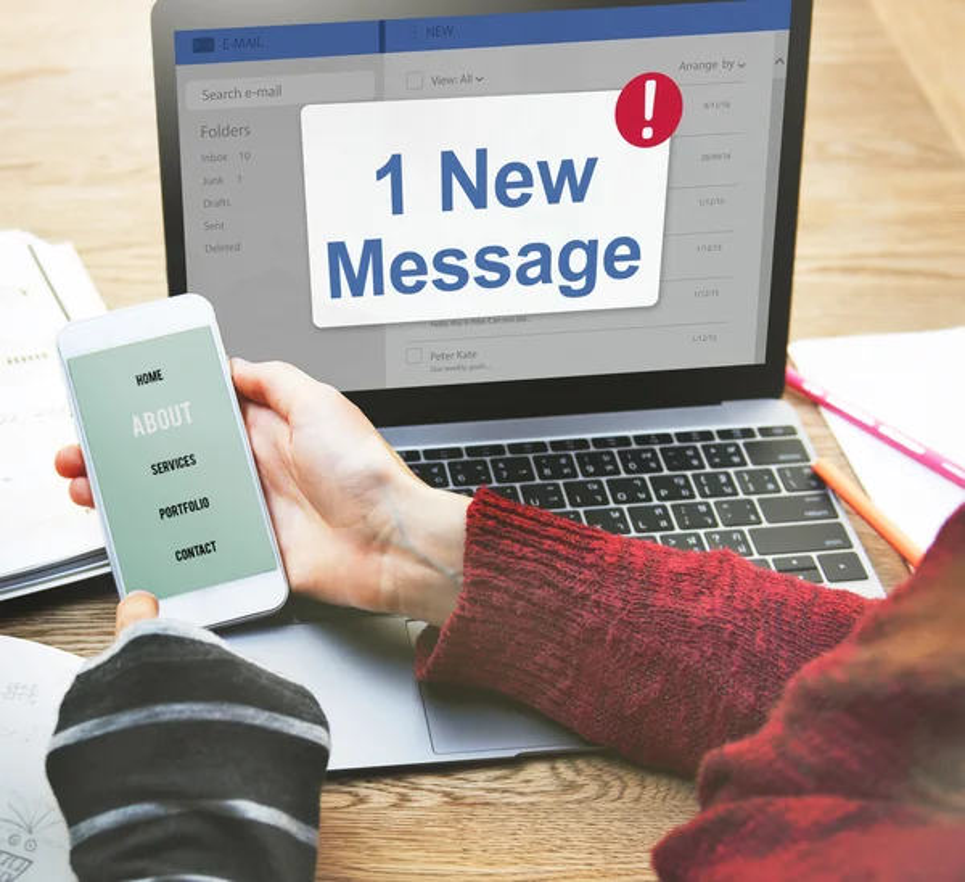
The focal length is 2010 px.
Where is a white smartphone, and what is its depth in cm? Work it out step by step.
Pixel: (171, 462)
Edges: (123, 311), (225, 623)
Size in pixels = sqrt((225 - 123)**2 + (623 - 311)**2) = 328 px
Physical size ~ 12.8 cm
Depth = focal length * physical size / size in pixels = 2010 * 12.8 / 328 = 78.4 cm
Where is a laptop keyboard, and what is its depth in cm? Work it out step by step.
Pixel: (673, 491)
Edges: (399, 453), (840, 520)
Size in pixels = sqrt((840 - 399)**2 + (520 - 453)**2) = 446 px
Physical size ~ 18.6 cm
Depth = focal length * physical size / size in pixels = 2010 * 18.6 / 446 = 83.8 cm
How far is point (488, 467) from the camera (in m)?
0.847
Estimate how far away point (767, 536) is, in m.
0.823
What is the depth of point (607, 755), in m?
0.753
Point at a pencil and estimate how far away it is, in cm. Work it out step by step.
Pixel: (869, 512)
Edges: (816, 462), (920, 562)
Size in pixels = sqrt((920 - 816)**2 + (562 - 462)**2) = 144 px
Physical size ~ 6.0 cm
Depth = focal length * physical size / size in pixels = 2010 * 6.0 / 144 = 83.8 cm
